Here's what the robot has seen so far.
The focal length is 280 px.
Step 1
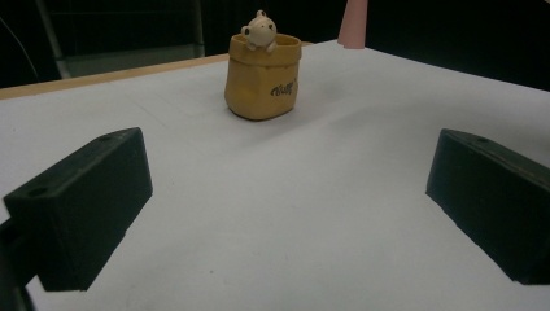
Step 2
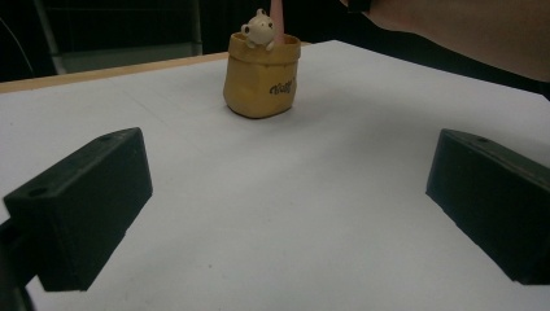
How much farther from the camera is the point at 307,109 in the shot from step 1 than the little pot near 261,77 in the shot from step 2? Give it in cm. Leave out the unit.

5.8

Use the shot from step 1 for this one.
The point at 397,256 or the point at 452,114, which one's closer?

point at 397,256

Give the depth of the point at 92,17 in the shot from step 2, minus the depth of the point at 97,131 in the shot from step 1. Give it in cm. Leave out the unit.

115.4

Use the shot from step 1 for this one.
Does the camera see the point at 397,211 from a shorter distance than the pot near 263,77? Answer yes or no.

yes

